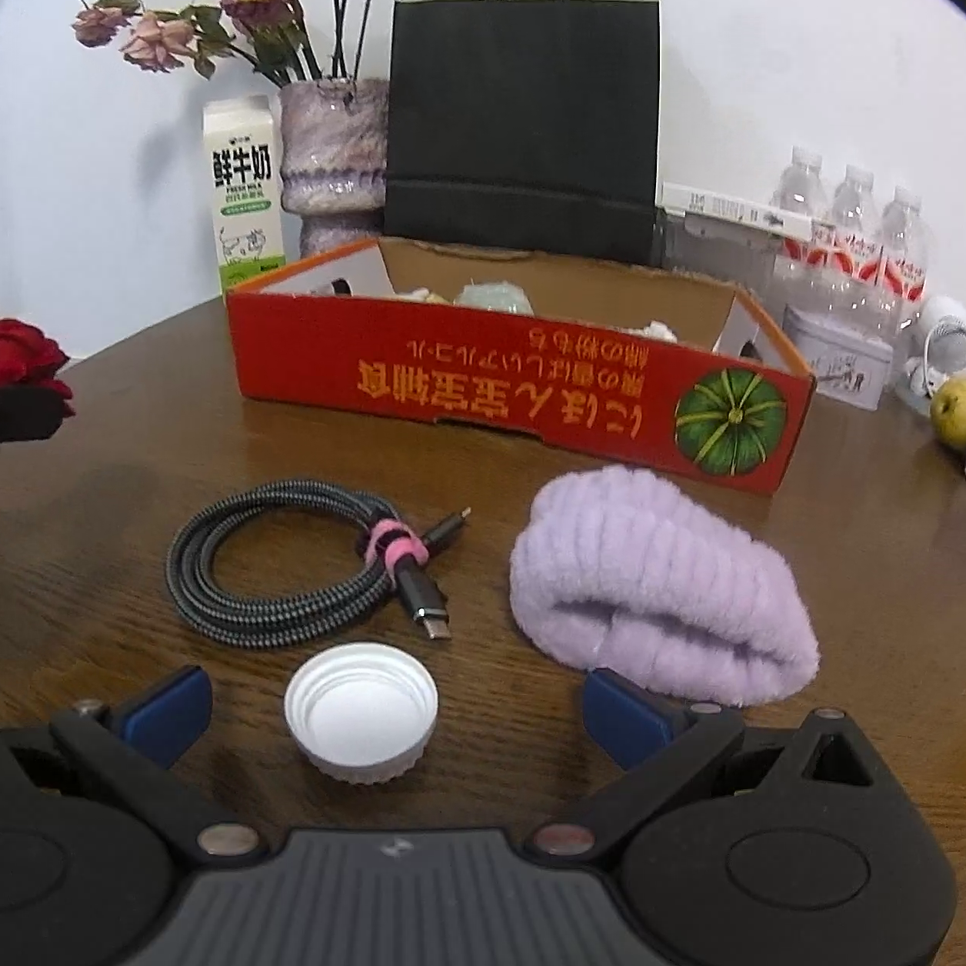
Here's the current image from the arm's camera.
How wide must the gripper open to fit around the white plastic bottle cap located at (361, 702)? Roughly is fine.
0.04 metres

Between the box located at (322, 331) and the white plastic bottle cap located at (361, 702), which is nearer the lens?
the white plastic bottle cap

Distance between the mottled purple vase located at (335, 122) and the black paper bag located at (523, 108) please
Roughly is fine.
0.18 metres

